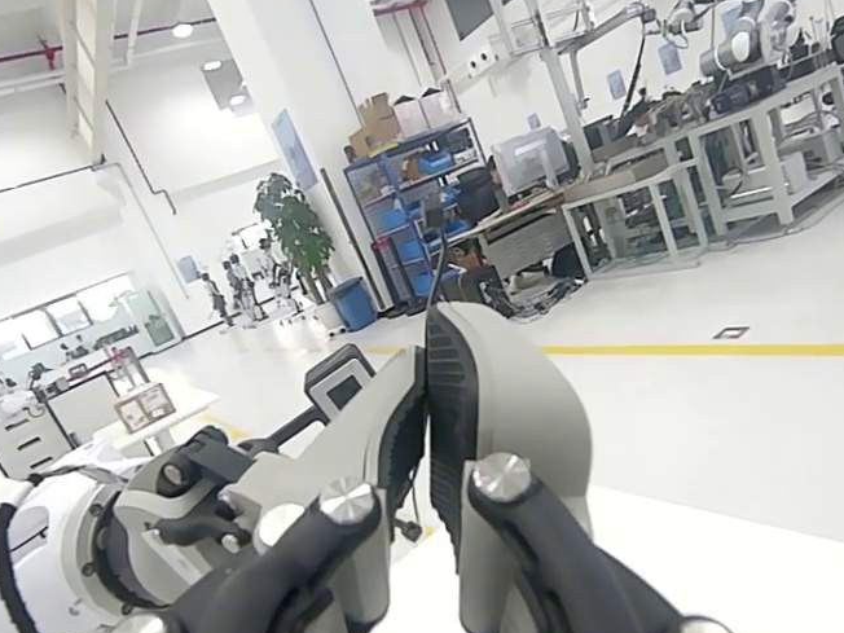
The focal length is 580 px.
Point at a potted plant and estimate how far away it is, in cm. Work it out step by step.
Position in the image: (288, 210)
Opposite edges: (268, 177), (329, 288)
Size in the image = √((329 - 268)² + (288 - 177)²) = 127 px
Actual size ≈ 117.5 cm
Depth = focal length · actual size / size in the image = 580 · 117.5 / 127 = 536.6 cm
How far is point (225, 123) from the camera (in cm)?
674.2
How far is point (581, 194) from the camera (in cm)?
403.4
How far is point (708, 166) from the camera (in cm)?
367.6
